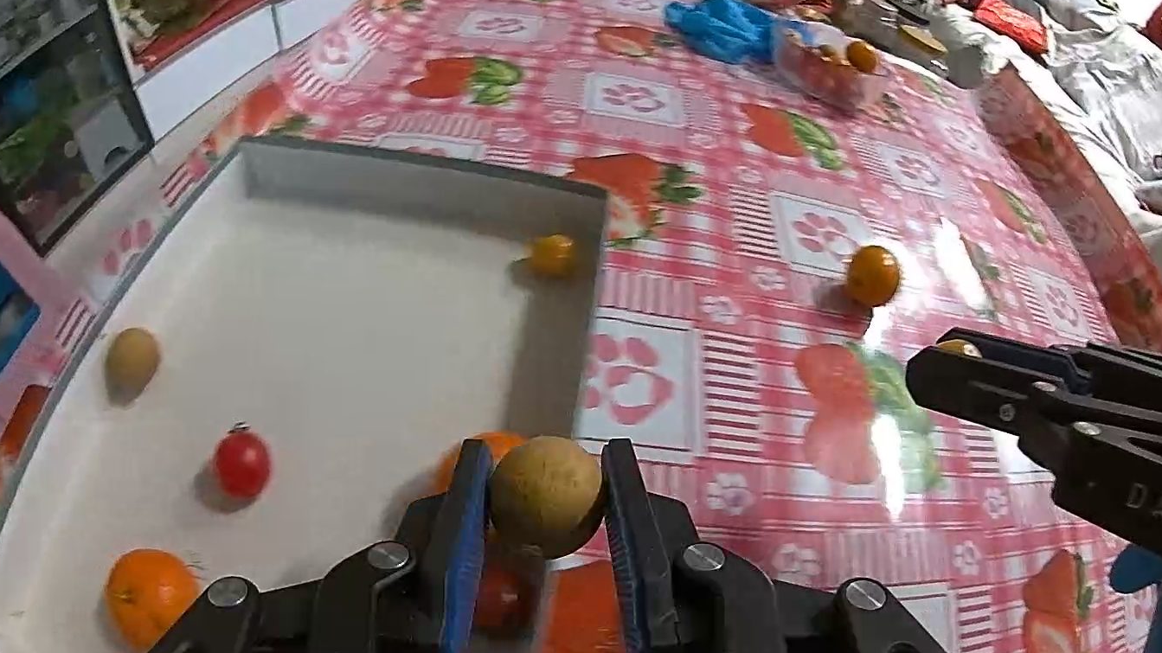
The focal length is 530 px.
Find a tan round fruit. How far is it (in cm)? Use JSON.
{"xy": [544, 485], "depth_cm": 10.2}
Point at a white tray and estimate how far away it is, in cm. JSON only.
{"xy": [348, 302], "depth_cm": 23.5}
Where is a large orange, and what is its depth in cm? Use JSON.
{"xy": [150, 587], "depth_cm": 11.8}
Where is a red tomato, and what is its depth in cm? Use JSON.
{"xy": [241, 462], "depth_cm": 16.1}
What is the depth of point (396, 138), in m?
0.325
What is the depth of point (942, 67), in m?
0.736
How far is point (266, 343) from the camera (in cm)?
21.7
